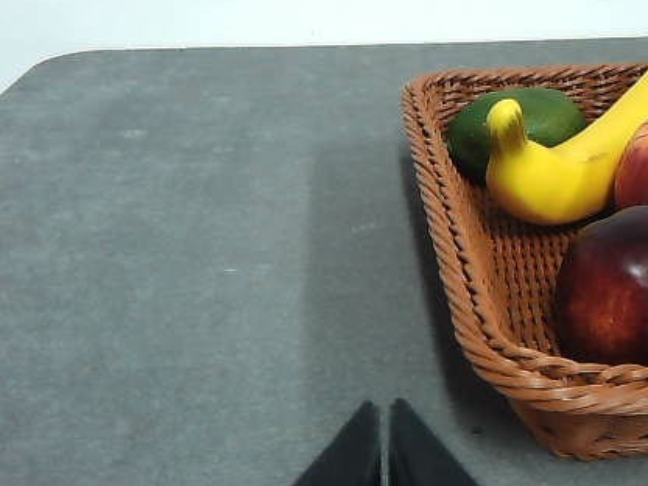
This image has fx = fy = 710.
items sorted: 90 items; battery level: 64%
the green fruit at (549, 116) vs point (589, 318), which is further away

green fruit at (549, 116)

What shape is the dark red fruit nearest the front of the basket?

It is roundish.

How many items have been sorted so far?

90 items

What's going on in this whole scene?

A brown wicker basket with a yellow banana, a green fruit and dark red fruit sits at the right side of a gray surface. The rest of the surface is mostly empty, and there is a white area beyond its far edge. Two dark gripper tips poke in at the bottom.

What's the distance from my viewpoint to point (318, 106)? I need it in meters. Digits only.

0.570

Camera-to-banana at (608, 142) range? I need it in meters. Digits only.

0.355

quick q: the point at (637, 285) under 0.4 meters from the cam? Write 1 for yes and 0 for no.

1

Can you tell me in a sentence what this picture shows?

A woven brown basket holding several pieces of fruit sits on a gray surface, with dark gripper tips visible at the bottom edge.

